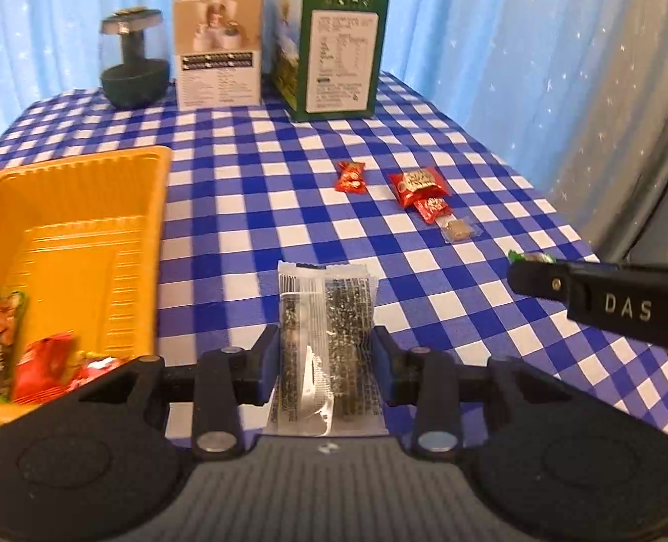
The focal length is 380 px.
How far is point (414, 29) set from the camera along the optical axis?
0.691m

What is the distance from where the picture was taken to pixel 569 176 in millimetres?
1036

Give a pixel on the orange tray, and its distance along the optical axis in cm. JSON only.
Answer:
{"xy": [60, 236], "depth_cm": 31.0}

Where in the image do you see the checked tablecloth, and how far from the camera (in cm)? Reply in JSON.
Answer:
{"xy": [287, 185], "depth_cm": 40.3}

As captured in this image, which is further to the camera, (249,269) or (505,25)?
(505,25)

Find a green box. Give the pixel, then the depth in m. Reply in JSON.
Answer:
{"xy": [338, 49], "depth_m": 0.444}

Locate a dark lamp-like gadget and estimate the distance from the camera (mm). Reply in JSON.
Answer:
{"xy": [134, 59], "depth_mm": 480}

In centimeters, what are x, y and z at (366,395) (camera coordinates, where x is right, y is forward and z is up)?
(1.3, 14.0, -4.8)

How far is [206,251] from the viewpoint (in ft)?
1.074

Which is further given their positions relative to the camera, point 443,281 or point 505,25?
point 505,25

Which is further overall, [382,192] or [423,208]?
[382,192]

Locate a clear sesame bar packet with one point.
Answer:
(325, 327)

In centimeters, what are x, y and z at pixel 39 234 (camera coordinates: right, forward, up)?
(-31.0, 30.6, 3.2)

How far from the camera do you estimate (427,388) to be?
0.268 ft

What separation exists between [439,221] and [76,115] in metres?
0.603

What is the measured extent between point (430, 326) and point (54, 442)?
28.1cm

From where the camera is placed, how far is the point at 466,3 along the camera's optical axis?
0.642 metres

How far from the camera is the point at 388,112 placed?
22.30 inches

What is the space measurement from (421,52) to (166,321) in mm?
813

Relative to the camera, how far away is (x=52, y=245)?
300 mm

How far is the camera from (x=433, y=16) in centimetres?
69.9

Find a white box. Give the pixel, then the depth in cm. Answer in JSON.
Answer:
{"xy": [218, 49], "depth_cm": 46.4}

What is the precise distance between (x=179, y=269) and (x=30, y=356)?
15.1 centimetres
